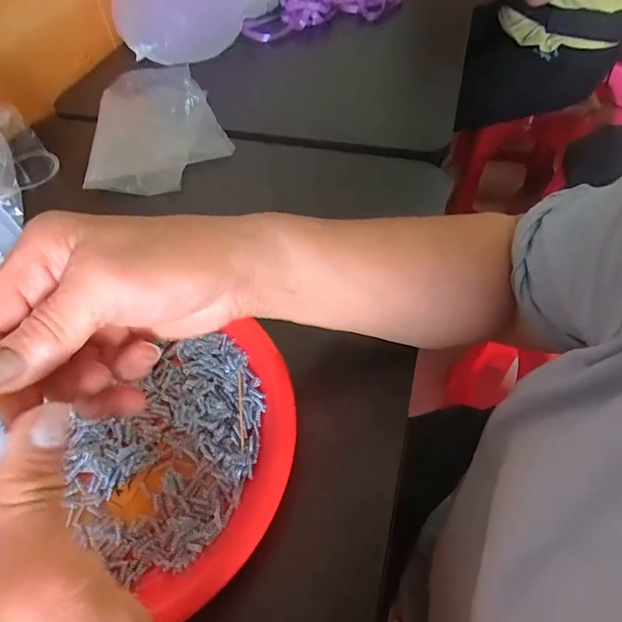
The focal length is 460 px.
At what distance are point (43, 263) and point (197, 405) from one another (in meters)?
0.14

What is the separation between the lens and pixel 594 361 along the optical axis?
0.755 feet

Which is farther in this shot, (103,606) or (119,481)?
(119,481)

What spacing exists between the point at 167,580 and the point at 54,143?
0.49m

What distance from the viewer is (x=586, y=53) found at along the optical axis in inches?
38.07

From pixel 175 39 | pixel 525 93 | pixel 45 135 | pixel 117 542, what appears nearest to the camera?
pixel 117 542

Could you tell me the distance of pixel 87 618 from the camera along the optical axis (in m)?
0.14

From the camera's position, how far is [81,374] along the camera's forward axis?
0.21 metres

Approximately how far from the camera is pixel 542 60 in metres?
0.99

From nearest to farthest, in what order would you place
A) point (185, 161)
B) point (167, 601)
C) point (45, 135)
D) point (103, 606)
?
point (103, 606)
point (167, 601)
point (185, 161)
point (45, 135)

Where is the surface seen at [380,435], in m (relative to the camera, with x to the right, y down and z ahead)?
(0.058, 0.104, 0.383)

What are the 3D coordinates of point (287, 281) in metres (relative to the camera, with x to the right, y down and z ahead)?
(-0.012, -0.015, 0.240)

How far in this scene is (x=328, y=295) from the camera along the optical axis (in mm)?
258

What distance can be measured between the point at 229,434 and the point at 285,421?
3.7 cm

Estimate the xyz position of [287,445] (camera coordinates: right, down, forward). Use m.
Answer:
(-0.014, 0.081, 0.277)

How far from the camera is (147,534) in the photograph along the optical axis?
26.0cm

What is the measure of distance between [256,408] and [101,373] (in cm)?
11.0

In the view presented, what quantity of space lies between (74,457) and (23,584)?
0.17 metres

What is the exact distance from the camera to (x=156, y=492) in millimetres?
273

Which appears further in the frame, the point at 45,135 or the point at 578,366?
the point at 45,135

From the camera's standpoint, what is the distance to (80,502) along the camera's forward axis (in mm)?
268

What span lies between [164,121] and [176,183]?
10.9cm

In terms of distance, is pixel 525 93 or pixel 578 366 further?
pixel 525 93
